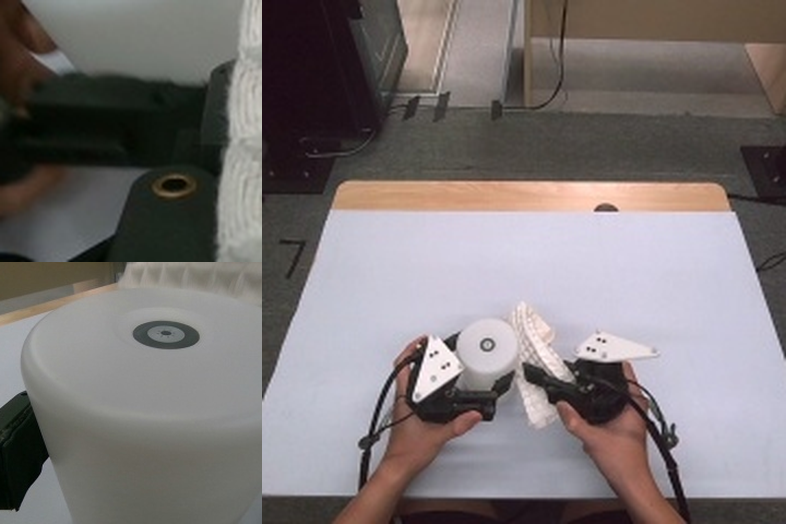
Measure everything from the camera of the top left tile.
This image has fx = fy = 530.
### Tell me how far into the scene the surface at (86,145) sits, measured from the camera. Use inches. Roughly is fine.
6 inches

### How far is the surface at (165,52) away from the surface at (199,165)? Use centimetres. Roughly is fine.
4 centimetres

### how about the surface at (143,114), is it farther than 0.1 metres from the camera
Yes

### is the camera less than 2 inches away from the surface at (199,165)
No

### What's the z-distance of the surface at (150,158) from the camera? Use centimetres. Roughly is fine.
15 centimetres

